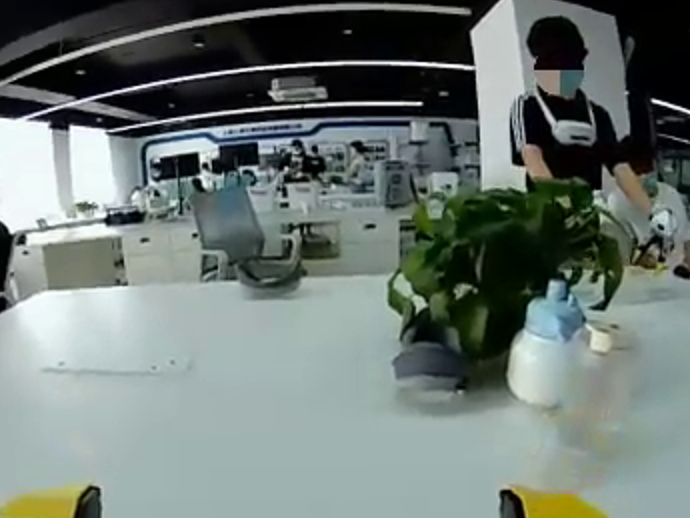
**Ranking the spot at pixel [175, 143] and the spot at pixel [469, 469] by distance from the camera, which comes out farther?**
the spot at pixel [175, 143]

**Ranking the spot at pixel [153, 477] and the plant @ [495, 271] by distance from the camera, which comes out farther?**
the plant @ [495, 271]

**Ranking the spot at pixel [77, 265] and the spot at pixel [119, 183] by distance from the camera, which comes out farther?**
the spot at pixel [119, 183]

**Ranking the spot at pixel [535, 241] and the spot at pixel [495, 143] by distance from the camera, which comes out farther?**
the spot at pixel [495, 143]

